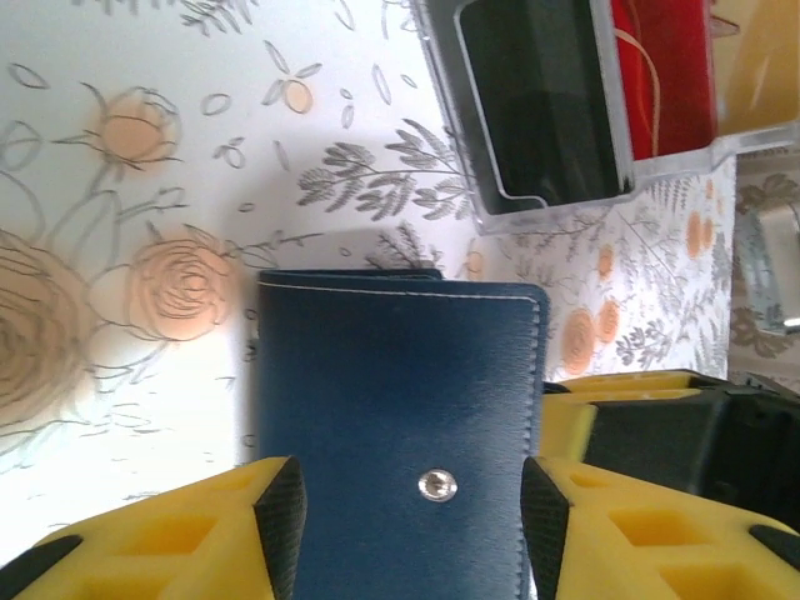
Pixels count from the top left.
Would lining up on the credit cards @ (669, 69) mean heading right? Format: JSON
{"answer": true}

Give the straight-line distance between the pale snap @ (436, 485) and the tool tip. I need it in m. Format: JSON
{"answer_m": 0.03}

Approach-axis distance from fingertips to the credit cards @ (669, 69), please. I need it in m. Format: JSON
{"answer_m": 0.12}

